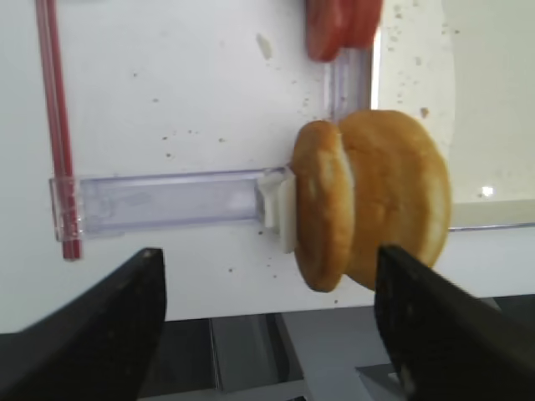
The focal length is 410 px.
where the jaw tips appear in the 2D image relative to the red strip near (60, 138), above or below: below
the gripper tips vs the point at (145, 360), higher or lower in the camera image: higher
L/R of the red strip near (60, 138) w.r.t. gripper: left
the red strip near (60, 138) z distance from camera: 25 cm
